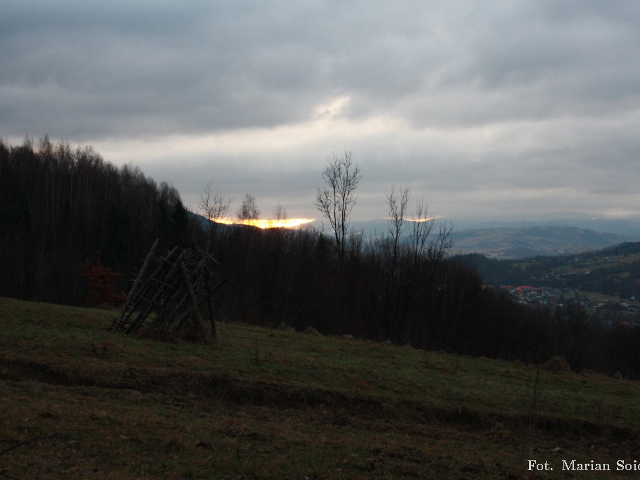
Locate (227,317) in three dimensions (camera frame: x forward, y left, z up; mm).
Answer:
(44932, 7762, -6532)

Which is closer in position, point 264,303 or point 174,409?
point 174,409

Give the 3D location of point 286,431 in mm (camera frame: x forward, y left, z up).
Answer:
(9566, 593, -3439)

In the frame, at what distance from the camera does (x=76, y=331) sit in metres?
15.2

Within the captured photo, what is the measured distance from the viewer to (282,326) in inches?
1053

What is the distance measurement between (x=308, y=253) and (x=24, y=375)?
47647mm

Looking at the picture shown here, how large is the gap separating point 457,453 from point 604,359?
54894 millimetres

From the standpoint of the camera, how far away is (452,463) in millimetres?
8733

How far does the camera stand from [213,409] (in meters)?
10.6

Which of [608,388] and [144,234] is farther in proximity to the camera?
[144,234]

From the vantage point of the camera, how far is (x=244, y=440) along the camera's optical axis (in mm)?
8649

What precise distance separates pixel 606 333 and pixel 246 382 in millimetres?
61874

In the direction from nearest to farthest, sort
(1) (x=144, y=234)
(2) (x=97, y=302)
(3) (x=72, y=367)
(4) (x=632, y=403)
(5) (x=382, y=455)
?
(5) (x=382, y=455) < (3) (x=72, y=367) < (4) (x=632, y=403) < (2) (x=97, y=302) < (1) (x=144, y=234)

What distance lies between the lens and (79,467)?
259 inches

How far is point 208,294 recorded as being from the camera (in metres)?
16.3

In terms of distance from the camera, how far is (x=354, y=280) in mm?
47447

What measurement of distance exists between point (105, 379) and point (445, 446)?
691 centimetres

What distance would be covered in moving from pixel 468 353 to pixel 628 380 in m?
28.0

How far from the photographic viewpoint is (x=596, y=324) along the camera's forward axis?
66.1 metres

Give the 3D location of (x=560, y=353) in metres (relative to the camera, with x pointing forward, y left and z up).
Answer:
(55.72, -25.34, -11.90)

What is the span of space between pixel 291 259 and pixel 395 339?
17692 millimetres

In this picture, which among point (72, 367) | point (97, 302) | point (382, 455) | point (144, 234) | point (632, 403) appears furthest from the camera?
point (144, 234)

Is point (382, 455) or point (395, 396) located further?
point (395, 396)
